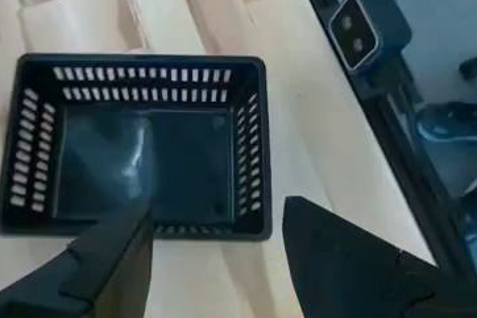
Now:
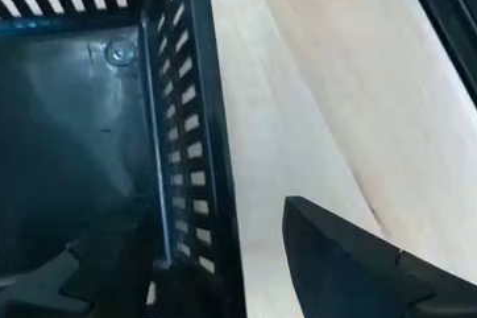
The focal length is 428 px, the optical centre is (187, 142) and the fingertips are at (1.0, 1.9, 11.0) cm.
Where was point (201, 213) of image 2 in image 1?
[255, 185]
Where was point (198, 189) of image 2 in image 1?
[254, 176]
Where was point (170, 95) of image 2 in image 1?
[244, 140]
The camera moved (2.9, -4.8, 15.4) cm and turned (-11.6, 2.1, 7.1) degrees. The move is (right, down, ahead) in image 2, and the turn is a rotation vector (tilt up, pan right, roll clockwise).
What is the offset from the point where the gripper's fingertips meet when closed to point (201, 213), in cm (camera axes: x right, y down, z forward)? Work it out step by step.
Same point in image 1: (255, 185)
Lens distortion: small
With the camera's turn undone = (255, 185) rotated by (11.6, -2.1, -7.1) degrees = (239, 91)
Disparity in y = 91 − 213 = -122 px
Pixels from centre = 91 − 142 = -51 px
Depth = (focal length × move down − pixels from centre × move ahead) ÷ disparity = (428 × (-4.8) − (-51) × 15.4) ÷ (-122) = (-2054.4 − (-785.4)) ÷ (-122) = -1269 ÷ (-122) = 10.4 cm
Right of the camera = (x − centre x) × depth ÷ focal length = (201 − 187) × 10.4 ÷ 428 = 0.3 cm
Down from the camera = (y − centre y) × depth ÷ focal length = (213 − 142) × 10.4 ÷ 428 = 1.7 cm
From the fingertips = (right, down, depth) − fingertips = (0.3, 1.7, 10.4) − (1.0, 1.9, 11.0) = (-0.7, -0.2, -0.6) cm
Would the fingertips close on that exact spot? yes
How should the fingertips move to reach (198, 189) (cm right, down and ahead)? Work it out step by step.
Same point in image 1: (254, 176)
Lens distortion: small
With the camera's turn undone = (254, 176) rotated by (11.6, -2.1, -7.1) degrees = (237, 82)
Disparity in y = 82 − 189 = -107 px
Pixels from centre = 82 − 142 = -60 px
Depth = (focal length × move down − pixels from centre × move ahead) ÷ disparity = (428 × (-4.8) − (-60) × 15.4) ÷ (-107) = (-2054.4 − (-924)) ÷ (-107) = -1130.4 ÷ (-107) = 10.6 cm
Right of the camera = (x − centre x) × depth ÷ focal length = (198 − 187) × 10.6 ÷ 428 = 0.3 cm
Down from the camera = (y − centre y) × depth ÷ focal length = (189 − 142) × 10.6 ÷ 428 = 1.2 cm
From the fingertips = (right, down, depth) − fingertips = (0.3, 1.2, 10.6) − (1.0, 1.9, 11.0) = (-0.7, -0.7, -0.4) cm
Would the fingertips close on that exact spot? yes
